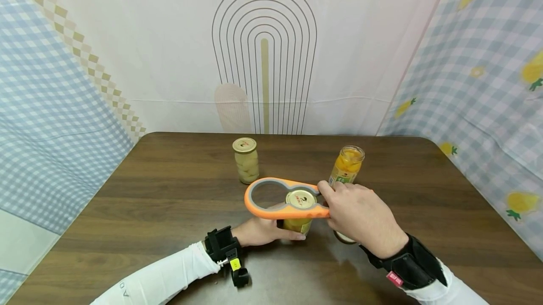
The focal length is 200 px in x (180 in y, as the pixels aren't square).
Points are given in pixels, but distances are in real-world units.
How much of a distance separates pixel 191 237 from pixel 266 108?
0.432 m

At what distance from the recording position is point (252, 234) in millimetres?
379

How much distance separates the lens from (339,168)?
471 millimetres

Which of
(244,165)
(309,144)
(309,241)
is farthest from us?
(309,144)

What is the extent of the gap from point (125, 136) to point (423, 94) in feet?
3.040

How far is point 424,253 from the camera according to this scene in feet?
0.868

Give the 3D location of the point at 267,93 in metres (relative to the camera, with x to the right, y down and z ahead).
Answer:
(-0.008, -0.188, 0.582)

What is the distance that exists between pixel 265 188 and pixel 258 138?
0.749 feet

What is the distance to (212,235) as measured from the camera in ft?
1.209

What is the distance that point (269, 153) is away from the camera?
648 mm

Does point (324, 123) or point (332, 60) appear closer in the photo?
point (332, 60)

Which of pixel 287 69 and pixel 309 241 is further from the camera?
pixel 287 69

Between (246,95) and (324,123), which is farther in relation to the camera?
(324,123)

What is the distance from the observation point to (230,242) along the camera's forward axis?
0.362 m

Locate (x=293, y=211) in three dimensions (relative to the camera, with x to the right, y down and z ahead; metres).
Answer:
(0.038, 0.104, 0.327)

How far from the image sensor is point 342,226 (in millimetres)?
308

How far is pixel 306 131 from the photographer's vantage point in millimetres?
704

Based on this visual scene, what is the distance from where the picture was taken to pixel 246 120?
66.7cm

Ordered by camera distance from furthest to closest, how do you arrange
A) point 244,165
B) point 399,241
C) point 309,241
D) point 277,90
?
point 277,90 > point 244,165 > point 309,241 > point 399,241

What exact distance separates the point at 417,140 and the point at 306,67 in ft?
1.596

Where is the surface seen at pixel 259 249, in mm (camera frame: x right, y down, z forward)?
(-23, 226, 429)

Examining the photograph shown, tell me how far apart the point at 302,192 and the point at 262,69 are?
1.201 feet

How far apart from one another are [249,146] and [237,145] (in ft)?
0.091
